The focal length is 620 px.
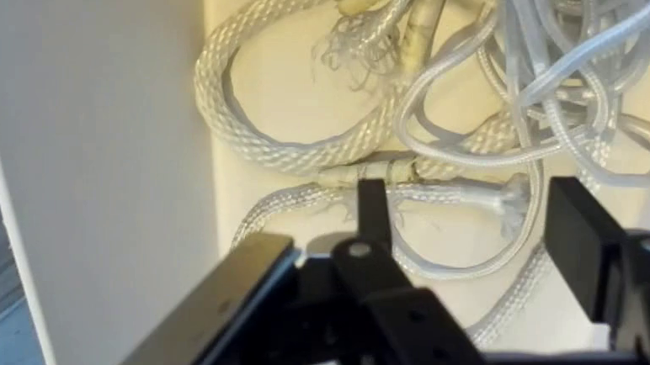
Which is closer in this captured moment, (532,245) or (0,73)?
(0,73)

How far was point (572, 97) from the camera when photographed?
29.5 cm

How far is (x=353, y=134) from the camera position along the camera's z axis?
37.3cm

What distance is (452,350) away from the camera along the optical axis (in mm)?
91

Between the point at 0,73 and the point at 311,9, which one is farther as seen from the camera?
the point at 311,9

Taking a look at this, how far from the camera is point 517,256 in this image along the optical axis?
1.222 ft

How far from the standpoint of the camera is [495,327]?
0.392m

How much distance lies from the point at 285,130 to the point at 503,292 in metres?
0.174

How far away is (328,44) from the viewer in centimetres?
35.3

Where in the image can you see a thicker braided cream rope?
(215, 74)

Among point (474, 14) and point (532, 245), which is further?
point (532, 245)

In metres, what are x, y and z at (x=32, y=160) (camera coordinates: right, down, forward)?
(-0.132, -0.010, 0.290)

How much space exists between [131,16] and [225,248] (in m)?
0.207

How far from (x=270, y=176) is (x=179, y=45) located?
0.349 feet

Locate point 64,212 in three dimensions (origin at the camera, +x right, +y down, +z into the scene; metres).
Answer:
(-0.130, 0.015, 0.320)

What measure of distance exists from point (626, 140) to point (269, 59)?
207mm

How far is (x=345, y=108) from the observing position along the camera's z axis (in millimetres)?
371

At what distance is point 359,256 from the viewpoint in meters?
0.128
